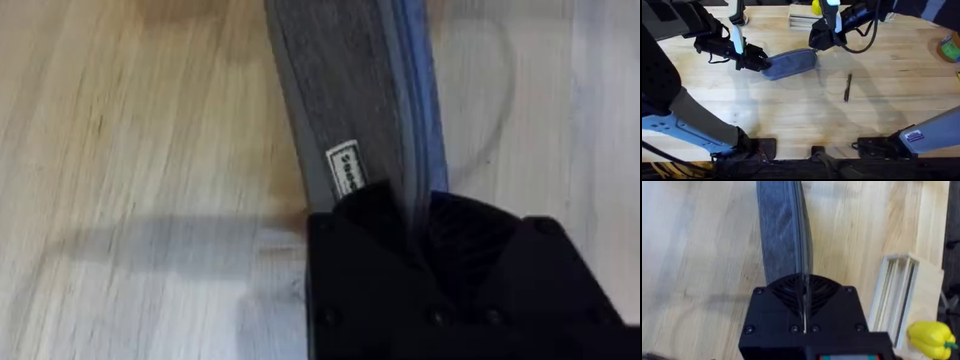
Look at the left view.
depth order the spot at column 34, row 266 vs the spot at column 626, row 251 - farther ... the spot at column 626, row 251
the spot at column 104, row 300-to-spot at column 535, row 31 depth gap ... 7.4 centimetres
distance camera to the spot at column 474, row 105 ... 28.5 centimetres
